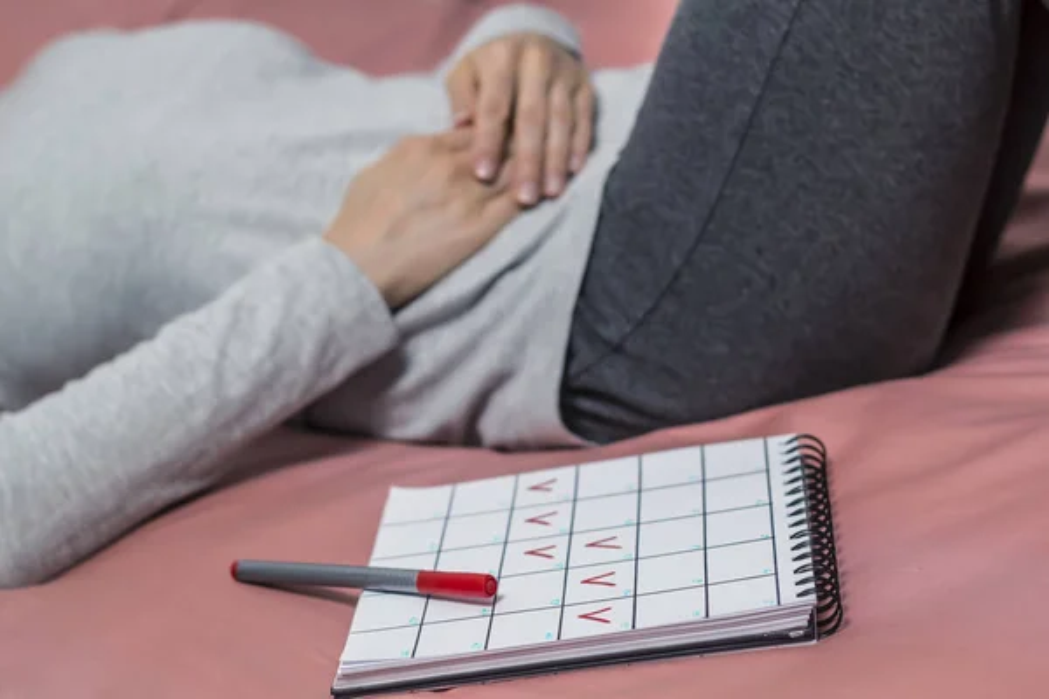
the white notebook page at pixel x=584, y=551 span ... 21.0 centimeters
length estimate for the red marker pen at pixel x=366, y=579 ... 13.1 centimeters
